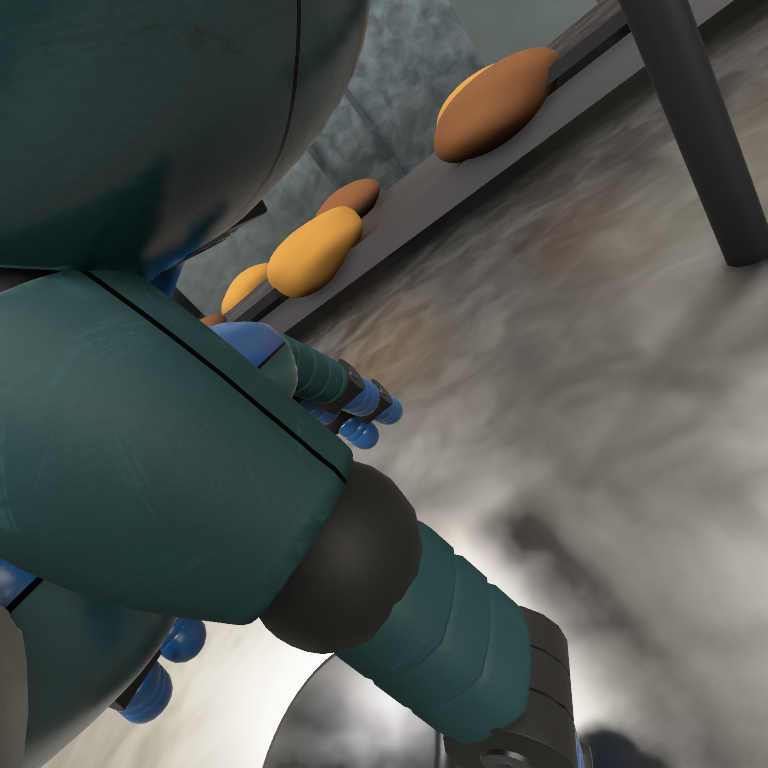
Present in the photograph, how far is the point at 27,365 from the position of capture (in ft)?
0.125

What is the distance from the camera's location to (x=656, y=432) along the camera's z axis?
0.608ft

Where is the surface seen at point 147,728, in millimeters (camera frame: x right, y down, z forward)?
(-133, 194, 257)

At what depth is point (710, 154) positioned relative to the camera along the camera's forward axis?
198mm

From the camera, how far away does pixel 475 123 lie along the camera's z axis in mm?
541

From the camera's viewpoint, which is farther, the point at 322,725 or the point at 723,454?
the point at 723,454

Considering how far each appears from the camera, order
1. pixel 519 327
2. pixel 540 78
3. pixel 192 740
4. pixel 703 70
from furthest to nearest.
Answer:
1. pixel 540 78
2. pixel 519 327
3. pixel 192 740
4. pixel 703 70

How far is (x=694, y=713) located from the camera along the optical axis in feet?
0.383

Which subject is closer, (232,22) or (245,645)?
(232,22)

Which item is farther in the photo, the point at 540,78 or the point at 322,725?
the point at 540,78

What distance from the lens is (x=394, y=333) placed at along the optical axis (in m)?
0.483

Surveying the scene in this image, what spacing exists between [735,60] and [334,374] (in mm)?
534

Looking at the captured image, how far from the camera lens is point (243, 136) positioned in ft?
0.140

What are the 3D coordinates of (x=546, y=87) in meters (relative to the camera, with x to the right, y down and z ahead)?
(0.191, -0.349, 0.537)

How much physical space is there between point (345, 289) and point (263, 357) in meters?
0.747

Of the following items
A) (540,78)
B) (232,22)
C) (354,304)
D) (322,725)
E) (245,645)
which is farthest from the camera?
(354,304)

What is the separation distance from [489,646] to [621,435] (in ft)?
0.543

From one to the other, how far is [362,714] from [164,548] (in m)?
0.106

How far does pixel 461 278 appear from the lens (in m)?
0.475

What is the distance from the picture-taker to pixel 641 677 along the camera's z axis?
0.129 metres

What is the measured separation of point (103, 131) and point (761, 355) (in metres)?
0.225

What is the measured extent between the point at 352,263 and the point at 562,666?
2.204ft

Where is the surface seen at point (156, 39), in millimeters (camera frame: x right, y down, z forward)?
(-16, -24, 32)
